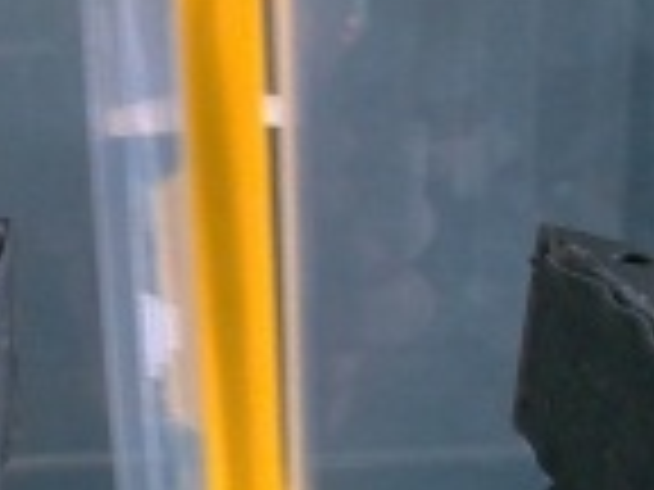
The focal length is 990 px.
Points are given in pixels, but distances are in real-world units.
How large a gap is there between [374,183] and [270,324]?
2.6cm

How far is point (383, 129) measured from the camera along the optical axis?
0.14 m

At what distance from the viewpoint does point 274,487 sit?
15.5 centimetres

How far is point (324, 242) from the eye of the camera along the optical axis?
0.486 ft

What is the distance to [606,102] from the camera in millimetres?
148

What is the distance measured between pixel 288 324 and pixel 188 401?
0.02m

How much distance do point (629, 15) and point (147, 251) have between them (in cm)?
7.5

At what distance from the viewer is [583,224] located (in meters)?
0.15

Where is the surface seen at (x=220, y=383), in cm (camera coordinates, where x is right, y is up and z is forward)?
(-1.7, -2.1, 15.0)

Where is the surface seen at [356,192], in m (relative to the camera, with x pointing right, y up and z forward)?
(0.004, 0.008, 0.147)

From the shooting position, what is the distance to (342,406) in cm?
15.5

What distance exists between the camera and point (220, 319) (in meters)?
0.15

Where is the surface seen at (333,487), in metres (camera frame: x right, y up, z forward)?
(0.000, -0.038, 0.158)

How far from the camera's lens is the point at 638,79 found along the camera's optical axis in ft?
0.48

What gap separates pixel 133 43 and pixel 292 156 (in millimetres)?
28

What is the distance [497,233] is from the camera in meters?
0.15

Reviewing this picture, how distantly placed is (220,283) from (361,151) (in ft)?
0.09

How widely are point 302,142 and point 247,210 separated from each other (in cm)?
1.3
